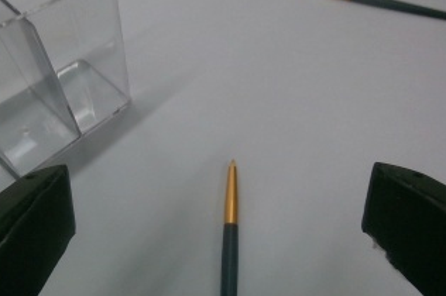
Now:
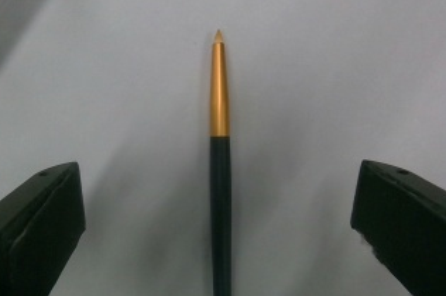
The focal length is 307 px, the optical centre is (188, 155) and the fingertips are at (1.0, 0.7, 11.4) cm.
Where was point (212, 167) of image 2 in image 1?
[224, 246]
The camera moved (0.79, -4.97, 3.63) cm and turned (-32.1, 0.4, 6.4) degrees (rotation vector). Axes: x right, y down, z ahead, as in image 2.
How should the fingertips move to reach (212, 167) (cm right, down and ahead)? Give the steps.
In image 1: (224, 246)
Lens distortion: small
With the camera's turn undone = (224, 246) rotated by (32.1, -0.4, -6.4) degrees = (222, 65)
Shift in y = 65 − 167 = -102 px
Pixels from centre = 65 − 155 = -90 px
Depth = (focal length × move down − pixels from centre × move ahead) ÷ shift = (307 × (-4.97) − (-90) × 3.63) ÷ (-102) = (-1525.79 − (-326.7)) ÷ (-102) = -1199.09 ÷ (-102) = 11.8 cm
Right of the camera = (x − centre x) × depth ÷ focal length = (212 − 188) × 11.8 ÷ 307 = 0.9 cm
Down from the camera = (y − centre y) × depth ÷ focal length = (167 − 155) × 11.8 ÷ 307 = 0.5 cm
Offset = (right, down, depth) − fingertips = (0.9, 0.5, 11.8) − (1.0, 0.7, 11.4) = (-0.1, -0.2, 0.4) cm
Between the fingers? maybe
